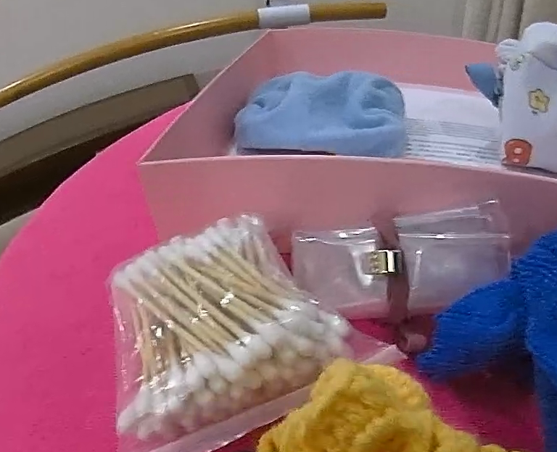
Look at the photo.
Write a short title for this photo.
Small items on a pink surface
Please tell me the depth of the pink box at pixel <432, 193> as seen from the camera. Give it in meters. Round it. Digits only.
0.19
Estimate how far the metal clip at pixel <382, 261> lies from the pink box at pixel <432, 193> in the physical scene. Give it in meters. Round it. Digits only.
0.04
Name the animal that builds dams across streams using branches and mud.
The beaver builds dams across streams using branches and mud.
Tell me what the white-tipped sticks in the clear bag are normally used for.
Cleaning small areas or applying makeup
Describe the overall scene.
A bright pink surface holds a pink open box with a folded light blue cloth item and some printed paper inside. In front of it are a clear bag of cotton swabs, a folded clear plastic pouch held by a band, and fuzzy blue and yellow textile items. A curved wooden rod with a pale band around it is visible in the background.
